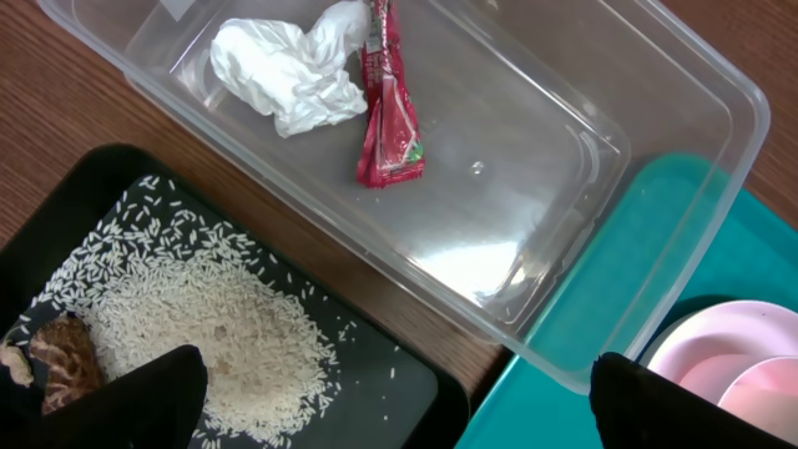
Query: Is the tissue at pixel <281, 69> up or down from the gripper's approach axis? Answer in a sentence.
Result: In gripper coordinates, pointing straight at the tissue at pixel <281, 69> requires the gripper to move up.
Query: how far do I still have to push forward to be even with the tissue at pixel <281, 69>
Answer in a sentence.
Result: The tissue at pixel <281, 69> lies ahead of the gripper tips, along the gripper axis, by 6.4 in.
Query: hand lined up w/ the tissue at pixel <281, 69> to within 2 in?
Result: no
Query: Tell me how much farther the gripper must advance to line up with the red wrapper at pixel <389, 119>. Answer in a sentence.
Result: For the fingertips to be even with the red wrapper at pixel <389, 119>, the arm must advance 7.2 in.
